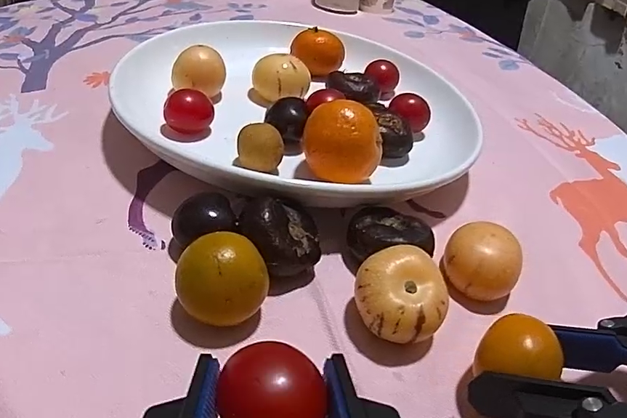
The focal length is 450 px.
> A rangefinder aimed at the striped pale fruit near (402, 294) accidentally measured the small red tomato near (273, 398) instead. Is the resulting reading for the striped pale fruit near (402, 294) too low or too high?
too low
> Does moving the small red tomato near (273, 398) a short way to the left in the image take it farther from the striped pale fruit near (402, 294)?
yes
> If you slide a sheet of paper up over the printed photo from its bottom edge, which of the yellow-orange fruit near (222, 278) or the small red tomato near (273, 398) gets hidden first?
the small red tomato
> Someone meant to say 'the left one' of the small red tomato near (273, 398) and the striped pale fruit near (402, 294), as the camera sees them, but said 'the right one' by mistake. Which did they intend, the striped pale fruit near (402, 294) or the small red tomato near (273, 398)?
the small red tomato
